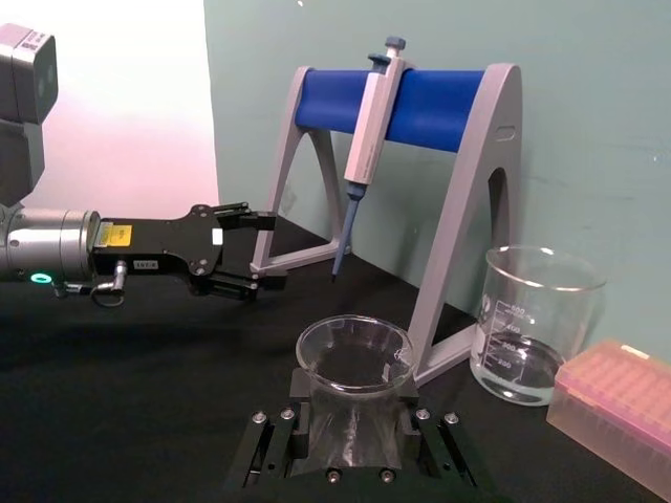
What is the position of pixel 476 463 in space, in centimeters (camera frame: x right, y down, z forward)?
(4.6, 6.8, 13.1)

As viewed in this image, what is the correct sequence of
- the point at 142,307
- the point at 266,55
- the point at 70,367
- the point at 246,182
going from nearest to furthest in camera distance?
the point at 70,367, the point at 142,307, the point at 266,55, the point at 246,182

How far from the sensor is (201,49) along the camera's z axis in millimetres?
938

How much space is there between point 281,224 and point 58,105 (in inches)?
21.17

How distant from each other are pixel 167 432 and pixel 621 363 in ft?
1.18

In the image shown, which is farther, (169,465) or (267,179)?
(267,179)

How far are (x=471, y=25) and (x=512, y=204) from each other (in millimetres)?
198

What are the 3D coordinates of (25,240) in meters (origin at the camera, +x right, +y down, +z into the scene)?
(-0.219, -0.008, 0.291)

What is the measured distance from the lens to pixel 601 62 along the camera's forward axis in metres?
0.34

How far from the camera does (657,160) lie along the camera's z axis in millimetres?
320

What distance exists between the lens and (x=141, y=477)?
275 mm

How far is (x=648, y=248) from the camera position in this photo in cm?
33.6

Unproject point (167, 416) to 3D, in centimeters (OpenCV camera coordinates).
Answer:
(-13.2, 13.1, 32.6)

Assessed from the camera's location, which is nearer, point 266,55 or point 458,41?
point 458,41

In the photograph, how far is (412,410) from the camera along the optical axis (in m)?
0.15

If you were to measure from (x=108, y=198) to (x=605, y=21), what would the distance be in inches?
38.31

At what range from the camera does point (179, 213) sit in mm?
1048

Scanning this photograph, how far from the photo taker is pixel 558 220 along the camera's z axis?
391 millimetres

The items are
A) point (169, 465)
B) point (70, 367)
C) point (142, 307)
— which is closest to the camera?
point (169, 465)

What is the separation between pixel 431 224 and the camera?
52.4 cm

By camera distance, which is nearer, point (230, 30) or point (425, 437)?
point (425, 437)

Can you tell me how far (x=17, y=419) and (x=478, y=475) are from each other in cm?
35.2

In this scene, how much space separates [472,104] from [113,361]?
1.284 ft
